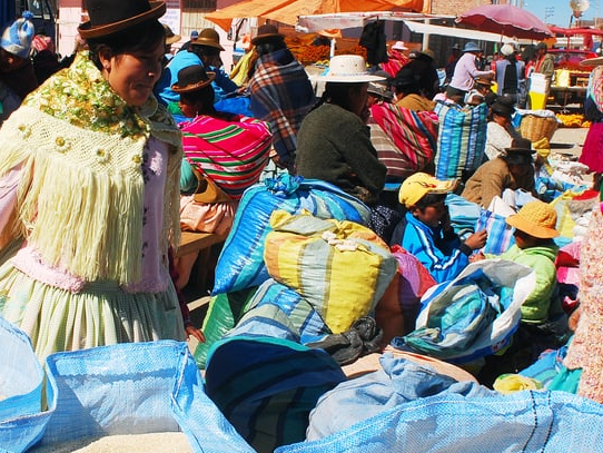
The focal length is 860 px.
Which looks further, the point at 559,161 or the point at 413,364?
the point at 559,161

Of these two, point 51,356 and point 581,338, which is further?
point 581,338

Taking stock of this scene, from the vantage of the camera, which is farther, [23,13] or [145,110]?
[23,13]

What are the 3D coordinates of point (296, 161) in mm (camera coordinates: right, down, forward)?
(-33, -413, 5523)

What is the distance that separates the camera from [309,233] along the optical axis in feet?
13.4

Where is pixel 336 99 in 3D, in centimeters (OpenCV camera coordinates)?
(22, -82, 559)

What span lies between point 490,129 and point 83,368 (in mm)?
8697

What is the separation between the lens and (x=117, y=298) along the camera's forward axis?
7.90 feet

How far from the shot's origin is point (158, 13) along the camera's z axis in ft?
7.59

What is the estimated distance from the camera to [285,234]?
13.6 ft

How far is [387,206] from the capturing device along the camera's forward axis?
5.96m

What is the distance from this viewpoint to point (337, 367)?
2879 millimetres

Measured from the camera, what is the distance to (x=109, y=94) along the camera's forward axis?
2327 mm

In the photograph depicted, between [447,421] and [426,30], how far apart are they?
16.5m

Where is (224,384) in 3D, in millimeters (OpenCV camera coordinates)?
(-251, 512, 2799)

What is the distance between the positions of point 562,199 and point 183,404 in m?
6.16

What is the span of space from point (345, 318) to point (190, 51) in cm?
613

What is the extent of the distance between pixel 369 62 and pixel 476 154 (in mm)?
4105

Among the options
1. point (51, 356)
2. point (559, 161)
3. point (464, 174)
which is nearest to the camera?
point (51, 356)

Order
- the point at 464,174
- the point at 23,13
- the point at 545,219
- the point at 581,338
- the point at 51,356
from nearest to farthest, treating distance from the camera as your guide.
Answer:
the point at 51,356, the point at 581,338, the point at 545,219, the point at 464,174, the point at 23,13

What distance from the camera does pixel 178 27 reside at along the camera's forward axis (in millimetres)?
37518

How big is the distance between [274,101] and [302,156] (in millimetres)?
1898

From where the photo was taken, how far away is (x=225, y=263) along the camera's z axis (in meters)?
4.66
